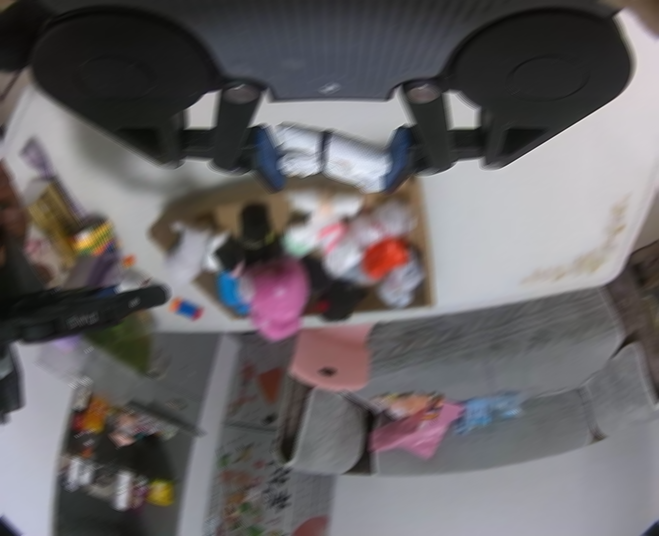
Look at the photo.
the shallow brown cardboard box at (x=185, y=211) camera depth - 32.4 centimetres
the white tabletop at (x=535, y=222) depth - 32.0 centimetres
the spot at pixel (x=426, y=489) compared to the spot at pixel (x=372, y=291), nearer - The spot at pixel (x=372, y=291)
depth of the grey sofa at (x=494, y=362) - 92.3 centimetres
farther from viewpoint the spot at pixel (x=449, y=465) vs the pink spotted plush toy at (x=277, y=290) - The spot at pixel (x=449, y=465)
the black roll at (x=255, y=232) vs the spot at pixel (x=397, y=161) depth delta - 22.6 centimetres
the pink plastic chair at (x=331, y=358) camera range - 95.2 centimetres
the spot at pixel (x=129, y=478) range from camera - 86.5 centimetres
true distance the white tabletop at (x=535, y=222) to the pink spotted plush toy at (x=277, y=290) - 32.2 centimetres
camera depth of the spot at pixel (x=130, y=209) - 38.2 centimetres
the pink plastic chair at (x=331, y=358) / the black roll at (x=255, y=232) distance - 71.3 centimetres
